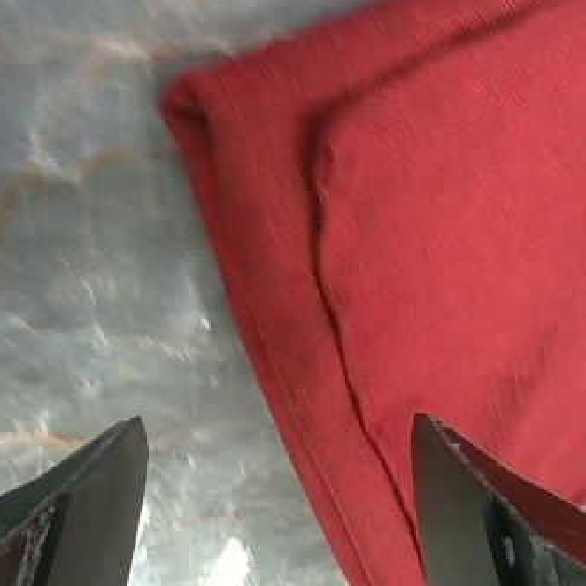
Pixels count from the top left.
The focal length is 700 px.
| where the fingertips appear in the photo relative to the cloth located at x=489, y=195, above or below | below |
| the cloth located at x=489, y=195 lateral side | right |
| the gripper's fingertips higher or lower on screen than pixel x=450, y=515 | higher |
